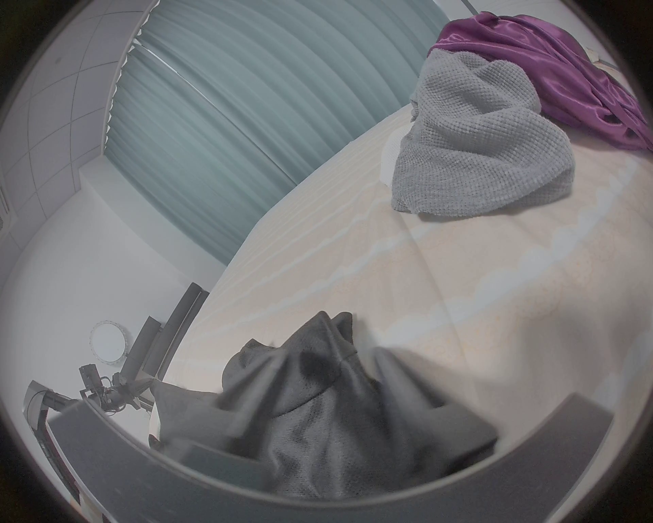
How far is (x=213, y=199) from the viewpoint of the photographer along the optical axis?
166.9cm

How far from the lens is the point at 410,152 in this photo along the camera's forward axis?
13.7cm

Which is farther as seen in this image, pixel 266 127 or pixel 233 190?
pixel 233 190

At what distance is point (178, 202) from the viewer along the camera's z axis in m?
1.677

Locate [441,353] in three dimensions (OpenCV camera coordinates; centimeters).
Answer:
(5.7, 4.5, 7.1)

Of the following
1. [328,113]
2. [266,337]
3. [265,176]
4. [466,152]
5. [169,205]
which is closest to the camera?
[466,152]

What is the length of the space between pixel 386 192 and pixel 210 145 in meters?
1.828

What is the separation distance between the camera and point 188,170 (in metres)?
1.446

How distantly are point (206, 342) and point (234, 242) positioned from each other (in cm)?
202.5

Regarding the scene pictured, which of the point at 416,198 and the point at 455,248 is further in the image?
the point at 416,198

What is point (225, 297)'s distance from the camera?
0.441 m

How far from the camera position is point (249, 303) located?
0.285m

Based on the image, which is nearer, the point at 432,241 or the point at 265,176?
the point at 432,241

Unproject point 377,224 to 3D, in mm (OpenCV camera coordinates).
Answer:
(52, -38, 176)

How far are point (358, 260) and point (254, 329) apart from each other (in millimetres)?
162

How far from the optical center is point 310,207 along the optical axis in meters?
0.413

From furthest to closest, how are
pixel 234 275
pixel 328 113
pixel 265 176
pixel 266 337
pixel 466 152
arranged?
pixel 265 176 → pixel 328 113 → pixel 234 275 → pixel 266 337 → pixel 466 152

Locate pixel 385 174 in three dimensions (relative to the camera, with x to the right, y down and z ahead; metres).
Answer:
(0.072, -0.105, 0.196)

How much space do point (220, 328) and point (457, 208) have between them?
0.408m

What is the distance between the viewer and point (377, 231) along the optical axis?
168 millimetres

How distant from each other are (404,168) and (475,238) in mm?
90

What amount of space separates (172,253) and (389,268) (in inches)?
99.29
